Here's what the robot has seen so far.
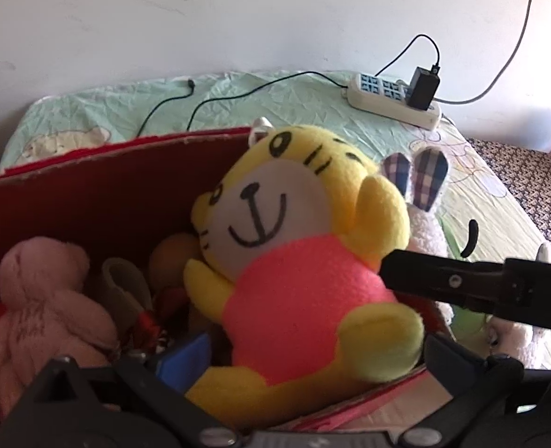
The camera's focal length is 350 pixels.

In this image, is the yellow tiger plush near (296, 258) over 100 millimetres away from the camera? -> Yes.
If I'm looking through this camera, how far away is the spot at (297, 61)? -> 621 millimetres.
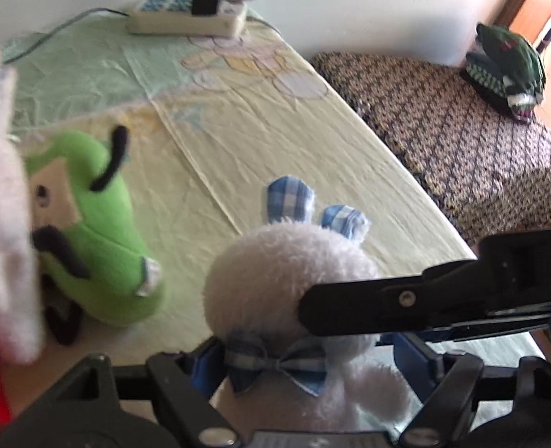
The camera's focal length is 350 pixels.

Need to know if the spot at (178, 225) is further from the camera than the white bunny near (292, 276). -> Yes.
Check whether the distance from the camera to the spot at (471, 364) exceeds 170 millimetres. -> No.
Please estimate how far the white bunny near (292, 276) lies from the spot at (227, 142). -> 220 millimetres.
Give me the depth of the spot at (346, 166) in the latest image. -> 316 millimetres.
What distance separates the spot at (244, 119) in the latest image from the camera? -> 333 millimetres.
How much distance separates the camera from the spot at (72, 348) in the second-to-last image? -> 169 millimetres.
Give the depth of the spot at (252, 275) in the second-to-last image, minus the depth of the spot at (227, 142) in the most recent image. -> -123 millimetres.
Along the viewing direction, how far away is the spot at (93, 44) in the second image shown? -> 397 millimetres.
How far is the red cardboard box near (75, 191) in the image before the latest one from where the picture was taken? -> 223 millimetres.
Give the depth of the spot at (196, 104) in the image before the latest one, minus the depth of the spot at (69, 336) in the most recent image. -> 326 millimetres.
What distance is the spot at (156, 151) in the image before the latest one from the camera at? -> 230 millimetres.
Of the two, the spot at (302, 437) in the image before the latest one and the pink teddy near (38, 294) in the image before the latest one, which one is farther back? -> The pink teddy near (38, 294) in the image before the latest one.
